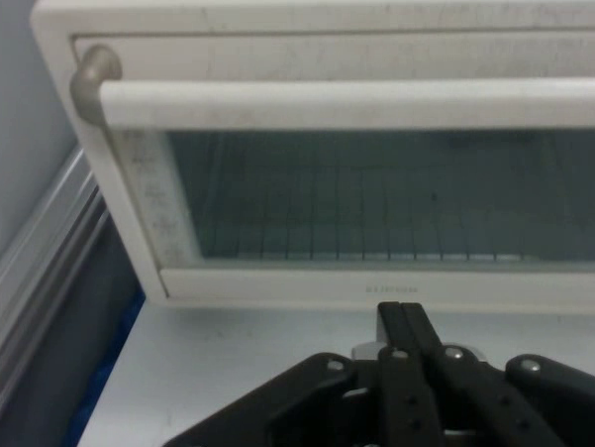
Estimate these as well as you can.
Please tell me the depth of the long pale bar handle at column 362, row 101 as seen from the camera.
30.8 centimeters.
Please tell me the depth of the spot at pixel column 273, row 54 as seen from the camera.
34.1 centimeters.
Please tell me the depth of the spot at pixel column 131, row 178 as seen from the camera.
41.6 centimeters.
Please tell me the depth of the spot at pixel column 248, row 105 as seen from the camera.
31.3 centimeters.
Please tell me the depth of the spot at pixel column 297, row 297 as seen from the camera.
49.6 centimeters.
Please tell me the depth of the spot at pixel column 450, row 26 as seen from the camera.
32.4 centimeters.
